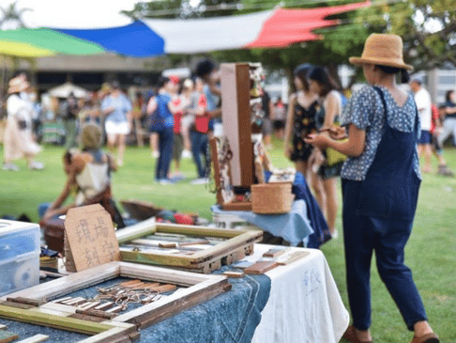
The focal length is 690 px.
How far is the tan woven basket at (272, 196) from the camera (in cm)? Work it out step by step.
Endpoints: (250, 198), (294, 198)
True size ≈ 24.0 cm
Apparent size = 294 − 250 = 44 px
Depth = focal length × true size ÷ apparent size = 690 × 24.0 ÷ 44 = 376.4 cm
